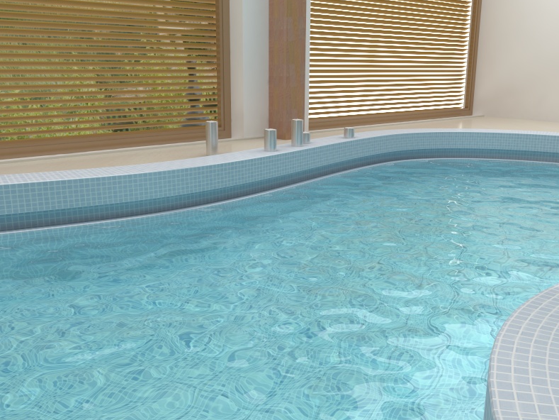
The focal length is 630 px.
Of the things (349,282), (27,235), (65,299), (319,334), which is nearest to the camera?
(319,334)

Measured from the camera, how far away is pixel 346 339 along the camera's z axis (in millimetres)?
2662

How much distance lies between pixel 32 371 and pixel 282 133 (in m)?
5.18

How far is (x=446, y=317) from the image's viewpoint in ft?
9.49

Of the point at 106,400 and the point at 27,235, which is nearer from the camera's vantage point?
the point at 106,400

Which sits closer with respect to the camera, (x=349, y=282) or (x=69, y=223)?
(x=349, y=282)

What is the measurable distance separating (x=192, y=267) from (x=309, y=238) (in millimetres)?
921

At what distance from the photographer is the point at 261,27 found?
7.09 m

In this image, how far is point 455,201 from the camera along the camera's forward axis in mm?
5344

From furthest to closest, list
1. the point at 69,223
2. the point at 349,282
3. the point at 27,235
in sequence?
the point at 69,223 > the point at 27,235 > the point at 349,282

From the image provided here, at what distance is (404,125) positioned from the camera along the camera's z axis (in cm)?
898

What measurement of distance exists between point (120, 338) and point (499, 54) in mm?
9363

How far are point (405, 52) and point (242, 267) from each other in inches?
278

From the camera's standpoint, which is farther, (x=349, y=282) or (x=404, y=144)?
(x=404, y=144)

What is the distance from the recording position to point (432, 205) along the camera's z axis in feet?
17.0

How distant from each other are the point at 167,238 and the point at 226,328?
153cm

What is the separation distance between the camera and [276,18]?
23.1 feet

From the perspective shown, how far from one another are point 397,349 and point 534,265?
150 centimetres

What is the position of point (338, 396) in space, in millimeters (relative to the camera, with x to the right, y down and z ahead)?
(209, 661, 2206)

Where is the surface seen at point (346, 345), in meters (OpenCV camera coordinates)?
(0.28, 0.57, 2.60)

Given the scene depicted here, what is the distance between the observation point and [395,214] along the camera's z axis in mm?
4854

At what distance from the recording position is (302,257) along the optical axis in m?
3.77

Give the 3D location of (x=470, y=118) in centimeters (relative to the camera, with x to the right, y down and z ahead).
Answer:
(317, -152, 1037)
